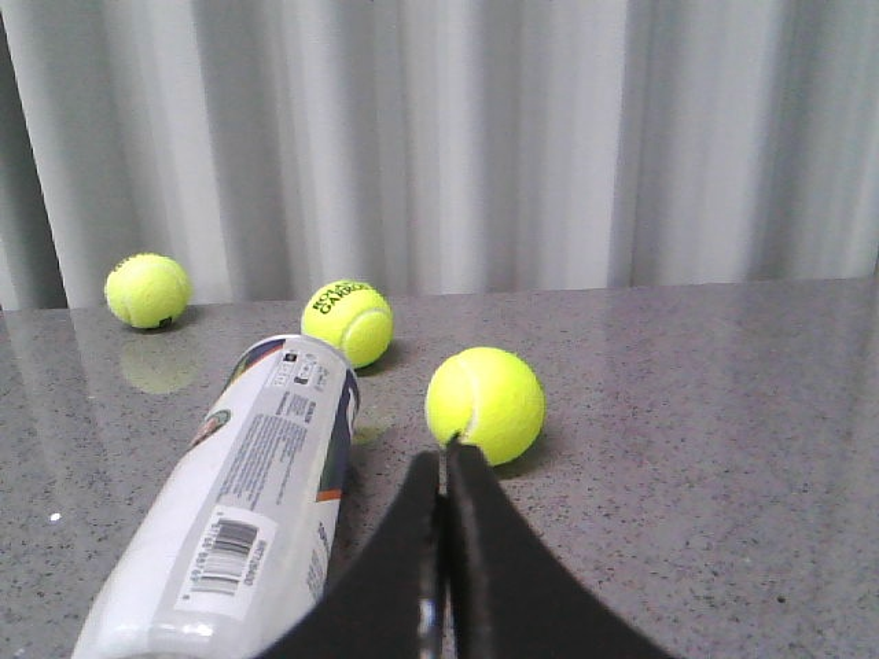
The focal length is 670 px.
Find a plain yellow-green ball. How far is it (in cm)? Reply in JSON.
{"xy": [485, 405], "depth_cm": 35.8}
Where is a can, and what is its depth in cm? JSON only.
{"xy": [242, 508], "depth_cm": 24.4}
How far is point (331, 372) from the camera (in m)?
0.36
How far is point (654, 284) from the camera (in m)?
0.71
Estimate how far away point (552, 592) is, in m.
0.07
